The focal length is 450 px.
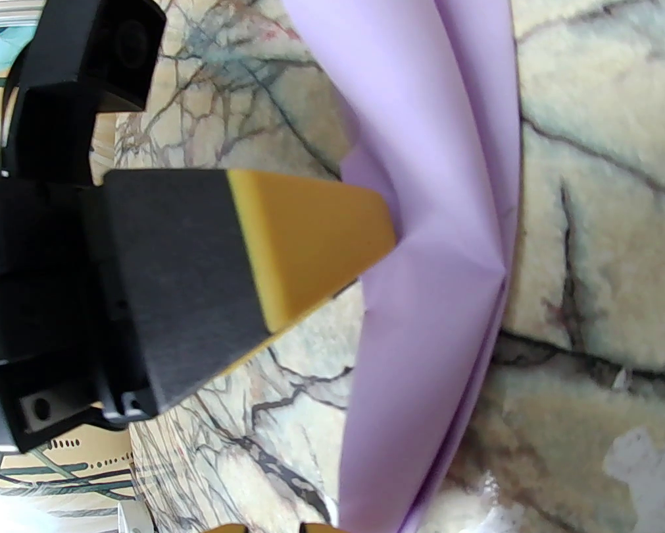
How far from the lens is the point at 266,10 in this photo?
0.553ft

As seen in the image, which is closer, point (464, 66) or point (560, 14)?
point (560, 14)

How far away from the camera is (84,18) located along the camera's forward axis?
10.3 centimetres

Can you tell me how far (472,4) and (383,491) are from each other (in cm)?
12.5

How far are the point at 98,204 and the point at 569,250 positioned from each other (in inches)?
4.22

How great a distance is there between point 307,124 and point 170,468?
1.087 ft

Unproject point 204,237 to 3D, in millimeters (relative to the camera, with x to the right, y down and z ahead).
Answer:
(-26, -6, 90)

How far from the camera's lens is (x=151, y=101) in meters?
0.335

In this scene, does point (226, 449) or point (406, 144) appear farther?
point (226, 449)

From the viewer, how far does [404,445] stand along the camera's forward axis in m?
0.105

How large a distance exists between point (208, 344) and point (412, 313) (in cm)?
4.9

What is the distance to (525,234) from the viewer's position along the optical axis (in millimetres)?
85

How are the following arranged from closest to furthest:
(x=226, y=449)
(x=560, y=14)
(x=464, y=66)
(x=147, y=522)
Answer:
(x=560, y=14) → (x=464, y=66) → (x=226, y=449) → (x=147, y=522)

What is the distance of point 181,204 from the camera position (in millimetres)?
90

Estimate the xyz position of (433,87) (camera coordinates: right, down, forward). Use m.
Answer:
(0.022, -0.038, 0.086)

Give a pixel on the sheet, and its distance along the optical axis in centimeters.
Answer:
(423, 314), 10.3 centimeters

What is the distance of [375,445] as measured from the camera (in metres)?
0.110

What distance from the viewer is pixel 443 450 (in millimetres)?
100
